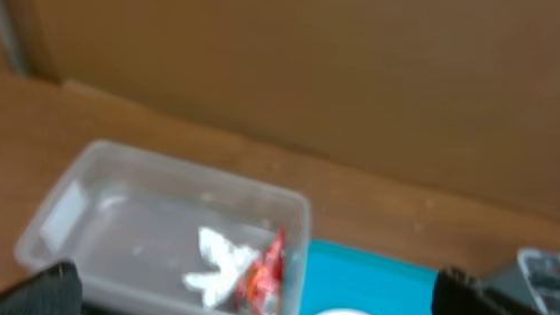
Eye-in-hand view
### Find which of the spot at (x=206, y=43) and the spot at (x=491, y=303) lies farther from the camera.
the spot at (x=206, y=43)

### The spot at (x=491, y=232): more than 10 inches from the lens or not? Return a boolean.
true

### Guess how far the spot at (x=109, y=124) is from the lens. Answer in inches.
25.8 inches

